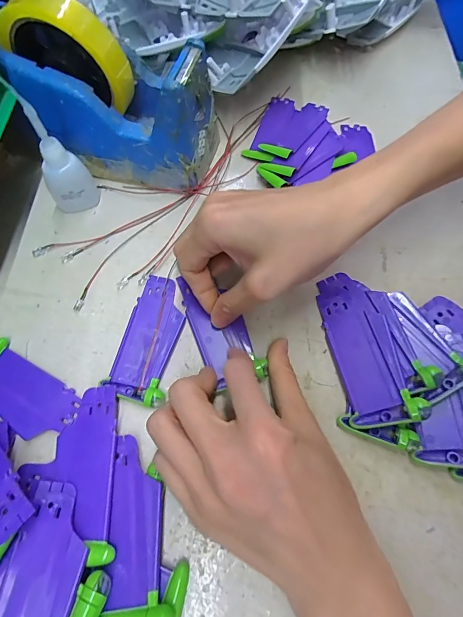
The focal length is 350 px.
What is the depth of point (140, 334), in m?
0.245
